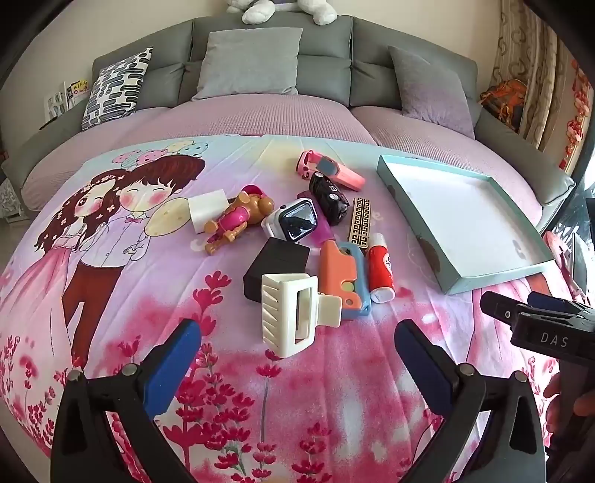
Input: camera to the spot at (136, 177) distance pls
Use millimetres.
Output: 284 millimetres.
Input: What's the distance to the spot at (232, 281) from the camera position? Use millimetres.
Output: The depth is 190 millimetres.
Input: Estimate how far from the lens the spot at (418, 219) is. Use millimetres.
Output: Close to 228 millimetres.
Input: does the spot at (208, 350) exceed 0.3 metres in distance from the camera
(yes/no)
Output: no
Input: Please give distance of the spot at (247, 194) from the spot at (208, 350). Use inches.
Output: Around 6 inches.
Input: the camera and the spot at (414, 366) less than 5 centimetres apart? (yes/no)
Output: no
